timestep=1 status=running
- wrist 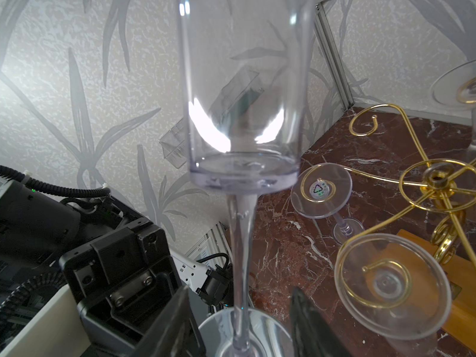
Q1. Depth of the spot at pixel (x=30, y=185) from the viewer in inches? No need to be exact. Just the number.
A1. 7

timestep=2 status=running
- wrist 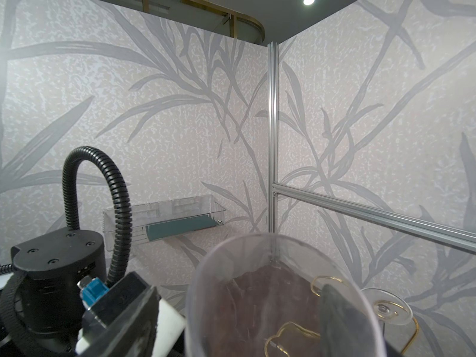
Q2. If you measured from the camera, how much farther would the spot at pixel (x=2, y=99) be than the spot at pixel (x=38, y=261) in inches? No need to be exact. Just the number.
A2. 12

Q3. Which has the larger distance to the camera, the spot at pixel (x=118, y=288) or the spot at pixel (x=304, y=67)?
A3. spot at pixel (x=304, y=67)

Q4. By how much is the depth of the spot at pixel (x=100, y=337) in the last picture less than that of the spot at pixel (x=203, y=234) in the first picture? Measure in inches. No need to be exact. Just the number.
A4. 33

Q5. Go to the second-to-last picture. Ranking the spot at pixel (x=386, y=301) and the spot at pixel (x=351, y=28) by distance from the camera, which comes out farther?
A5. spot at pixel (x=351, y=28)

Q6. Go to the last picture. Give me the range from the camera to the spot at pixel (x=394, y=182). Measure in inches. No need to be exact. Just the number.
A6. 22

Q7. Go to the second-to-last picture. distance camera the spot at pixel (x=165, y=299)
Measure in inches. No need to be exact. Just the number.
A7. 6

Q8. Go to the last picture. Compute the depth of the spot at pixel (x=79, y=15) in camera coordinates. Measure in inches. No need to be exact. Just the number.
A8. 20

